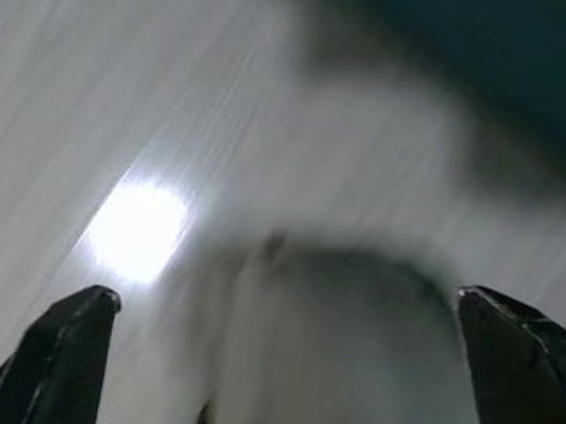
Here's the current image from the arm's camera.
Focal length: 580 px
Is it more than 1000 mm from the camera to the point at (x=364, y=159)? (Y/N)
N
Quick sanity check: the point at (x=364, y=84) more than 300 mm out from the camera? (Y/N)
Y
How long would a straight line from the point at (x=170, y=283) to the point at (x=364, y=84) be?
about 255 mm
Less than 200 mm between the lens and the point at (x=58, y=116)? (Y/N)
N
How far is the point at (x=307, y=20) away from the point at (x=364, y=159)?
about 138 mm
